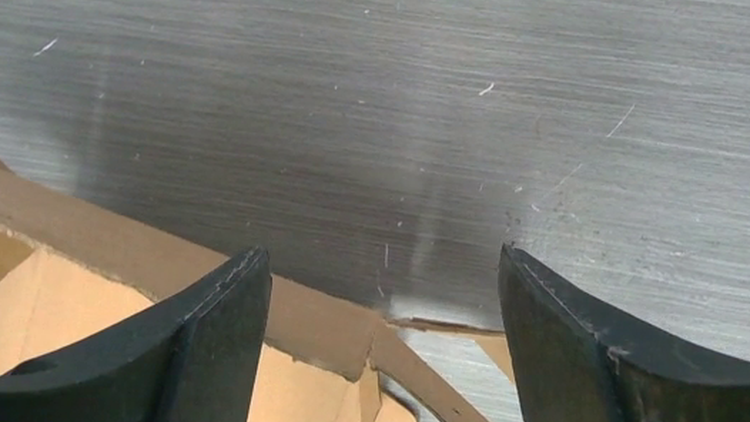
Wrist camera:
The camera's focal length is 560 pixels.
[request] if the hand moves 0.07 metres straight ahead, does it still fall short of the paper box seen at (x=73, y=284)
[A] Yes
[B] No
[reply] A
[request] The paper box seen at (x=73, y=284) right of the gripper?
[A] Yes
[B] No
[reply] B
